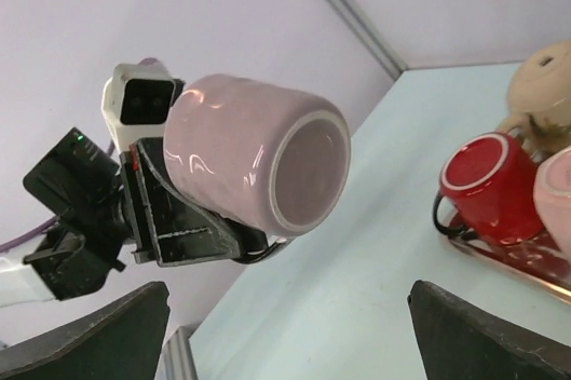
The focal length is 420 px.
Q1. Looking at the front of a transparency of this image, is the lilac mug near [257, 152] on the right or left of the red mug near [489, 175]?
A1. Left

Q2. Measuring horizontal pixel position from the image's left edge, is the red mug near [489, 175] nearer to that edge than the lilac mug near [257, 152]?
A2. No

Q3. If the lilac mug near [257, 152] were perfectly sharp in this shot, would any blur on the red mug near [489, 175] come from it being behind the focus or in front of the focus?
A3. Behind the focus

